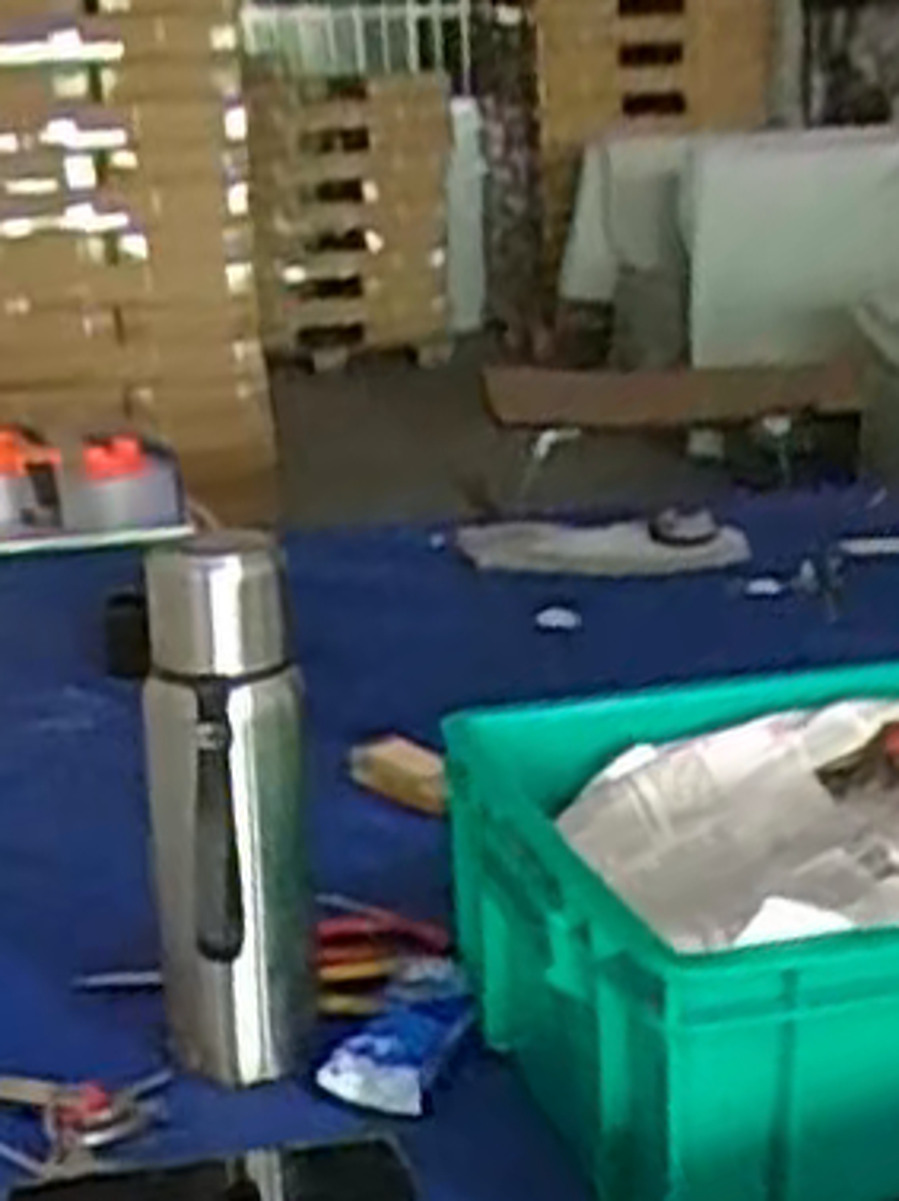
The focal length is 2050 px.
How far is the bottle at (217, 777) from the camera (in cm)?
93.2
